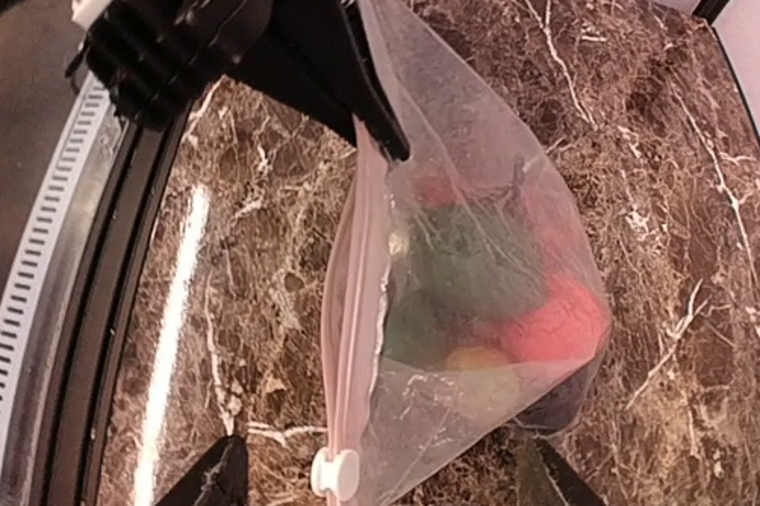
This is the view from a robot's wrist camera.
**What's the distance to the small white round slider @ [332, 476] from the camera position in inches? Use a full sentence.**
The range from the camera to the small white round slider @ [332, 476] is 5.9 inches.

**Relative to where the hand is now, is the small white round slider @ [332, 476] left or right? Use a full sentence.**
With the gripper as reference, the small white round slider @ [332, 476] sits to the left.

**The small white round slider @ [332, 476] - up or down from the gripper axis in the wrist image? Use a full sentence.**
For pointing at the small white round slider @ [332, 476], the required shift in the wrist image is down.

